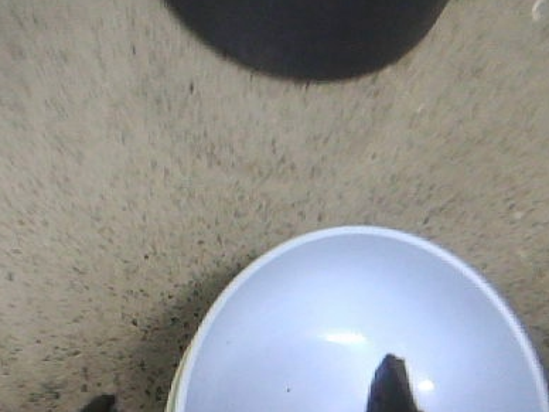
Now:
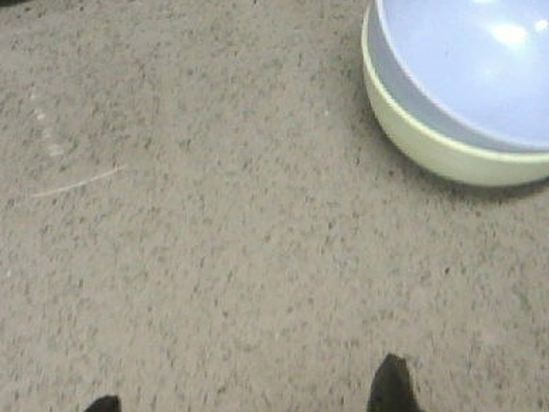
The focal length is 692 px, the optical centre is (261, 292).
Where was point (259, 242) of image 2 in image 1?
out of view
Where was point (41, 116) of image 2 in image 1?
out of view
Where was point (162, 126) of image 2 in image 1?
out of view
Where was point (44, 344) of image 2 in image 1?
out of view
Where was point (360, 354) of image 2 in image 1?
out of view
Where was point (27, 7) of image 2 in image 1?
out of view
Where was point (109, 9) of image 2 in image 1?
out of view
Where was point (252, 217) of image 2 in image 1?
out of view
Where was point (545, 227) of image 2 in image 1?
out of view
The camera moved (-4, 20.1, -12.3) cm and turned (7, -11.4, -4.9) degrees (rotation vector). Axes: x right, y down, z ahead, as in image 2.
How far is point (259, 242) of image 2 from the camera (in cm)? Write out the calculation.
Match in image 1: out of view, so can't triangulate
Depth by eye ≈ 34.2 cm
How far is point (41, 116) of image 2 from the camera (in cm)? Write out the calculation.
Match in image 1: out of view, so can't triangulate
Depth by eye ≈ 37.3 cm
